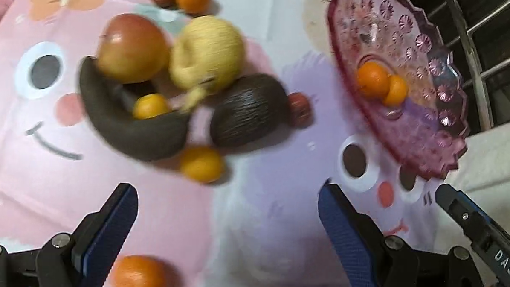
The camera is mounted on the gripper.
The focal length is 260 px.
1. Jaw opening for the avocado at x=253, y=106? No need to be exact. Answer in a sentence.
The avocado at x=253, y=106 is approximately 71 mm in width.
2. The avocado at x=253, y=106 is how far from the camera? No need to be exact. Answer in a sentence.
Measured from the camera, the avocado at x=253, y=106 is 214 mm away.
